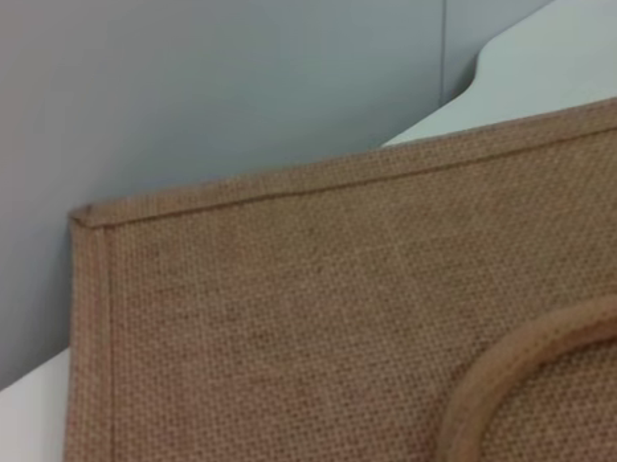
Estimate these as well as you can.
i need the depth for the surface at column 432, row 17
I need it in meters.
The camera is 0.411 meters from the surface at column 432, row 17.
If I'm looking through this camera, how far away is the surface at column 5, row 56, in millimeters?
The camera is 255 millimeters from the surface at column 5, row 56.
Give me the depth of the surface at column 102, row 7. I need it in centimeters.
About 27.2 centimeters.
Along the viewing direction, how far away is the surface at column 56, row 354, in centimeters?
32.9 centimeters.
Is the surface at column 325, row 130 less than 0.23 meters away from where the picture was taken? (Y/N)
N
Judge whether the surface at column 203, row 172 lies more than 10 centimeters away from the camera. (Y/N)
Y
